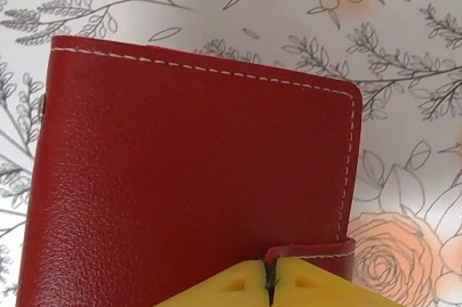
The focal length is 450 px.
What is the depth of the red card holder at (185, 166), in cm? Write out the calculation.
True size ~ 7.4 cm
Edge pixels: (29, 210), (352, 250)
Size in pixels = sqrt((352 - 29)**2 + (250 - 210)**2) = 325 px
Distance from the camera = focal length * true size / size in pixels = 450 * 7.4 / 325 = 10.2 cm
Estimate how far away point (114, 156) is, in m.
0.092
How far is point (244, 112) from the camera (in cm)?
9.8
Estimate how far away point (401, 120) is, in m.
0.149
